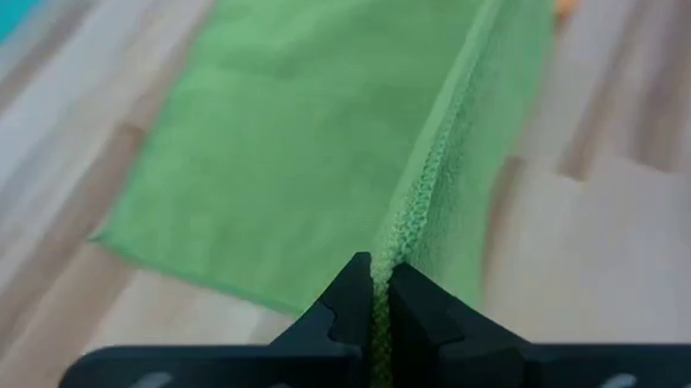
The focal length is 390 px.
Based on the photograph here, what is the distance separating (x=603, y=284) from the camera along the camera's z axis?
211 millimetres

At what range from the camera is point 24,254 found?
25.0 cm

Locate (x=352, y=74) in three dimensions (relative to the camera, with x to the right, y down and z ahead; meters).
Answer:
(0.005, -0.084, 0.273)

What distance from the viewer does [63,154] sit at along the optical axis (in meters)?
0.276

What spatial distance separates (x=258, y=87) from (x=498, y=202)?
180mm

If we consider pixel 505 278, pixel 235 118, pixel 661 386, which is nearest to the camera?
pixel 661 386

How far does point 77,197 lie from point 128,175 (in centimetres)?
3.9

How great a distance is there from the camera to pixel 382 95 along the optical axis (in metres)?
0.265

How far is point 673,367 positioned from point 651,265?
0.226 metres

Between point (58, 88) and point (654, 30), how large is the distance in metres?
0.438

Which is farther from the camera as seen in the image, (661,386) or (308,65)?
(308,65)

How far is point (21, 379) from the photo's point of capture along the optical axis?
0.221 m

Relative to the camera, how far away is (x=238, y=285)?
22.7 cm

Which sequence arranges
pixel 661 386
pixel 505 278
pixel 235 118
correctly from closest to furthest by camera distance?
pixel 661 386, pixel 505 278, pixel 235 118

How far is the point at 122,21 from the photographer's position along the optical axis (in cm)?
31.7

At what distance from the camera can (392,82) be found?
0.268m

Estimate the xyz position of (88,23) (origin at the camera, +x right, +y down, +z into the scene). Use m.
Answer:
(-0.218, -0.145, 0.321)

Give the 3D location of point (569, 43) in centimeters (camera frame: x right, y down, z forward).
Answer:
(15.3, -10.3, 26.7)

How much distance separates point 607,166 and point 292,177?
193 mm

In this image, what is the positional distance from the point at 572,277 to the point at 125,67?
34.5 centimetres

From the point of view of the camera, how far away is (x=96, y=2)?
328mm

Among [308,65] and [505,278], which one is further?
[308,65]

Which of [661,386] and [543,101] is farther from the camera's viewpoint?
[543,101]
